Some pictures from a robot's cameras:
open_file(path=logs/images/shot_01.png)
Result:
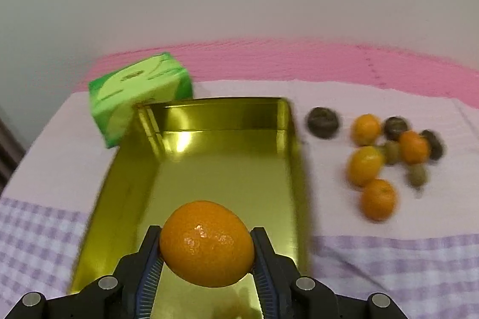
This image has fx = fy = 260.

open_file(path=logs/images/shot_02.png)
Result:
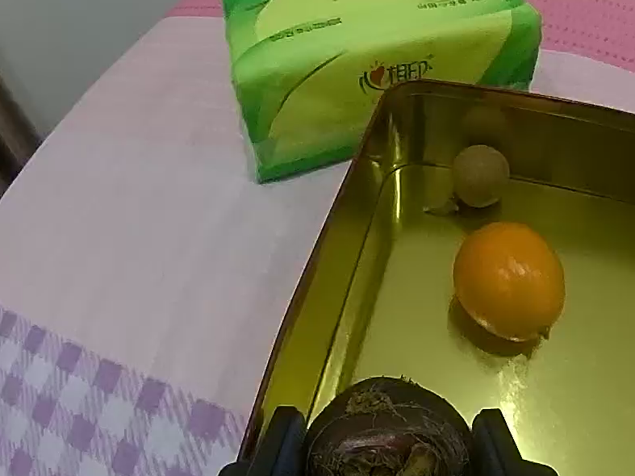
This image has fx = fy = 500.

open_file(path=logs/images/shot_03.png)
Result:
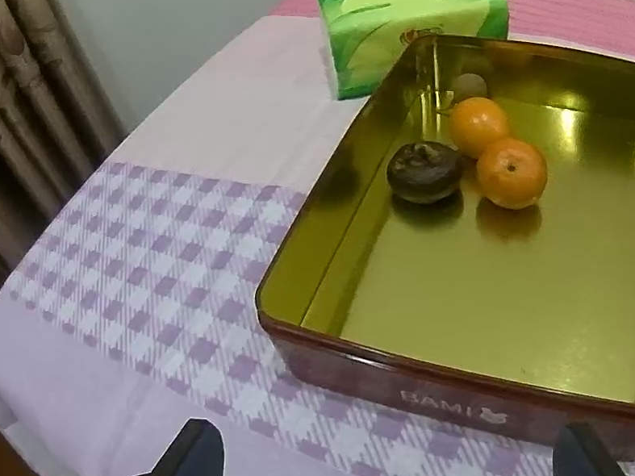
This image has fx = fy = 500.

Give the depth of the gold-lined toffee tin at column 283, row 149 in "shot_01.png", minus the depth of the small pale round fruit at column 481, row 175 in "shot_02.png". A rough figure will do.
10 centimeters
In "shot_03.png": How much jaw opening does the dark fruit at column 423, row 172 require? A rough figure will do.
4 centimeters
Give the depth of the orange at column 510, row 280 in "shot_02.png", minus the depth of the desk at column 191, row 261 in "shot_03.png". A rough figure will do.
-12 centimeters
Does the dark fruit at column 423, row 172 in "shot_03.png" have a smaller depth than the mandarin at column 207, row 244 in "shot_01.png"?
no
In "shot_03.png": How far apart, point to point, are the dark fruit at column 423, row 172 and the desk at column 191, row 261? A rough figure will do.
14 centimeters
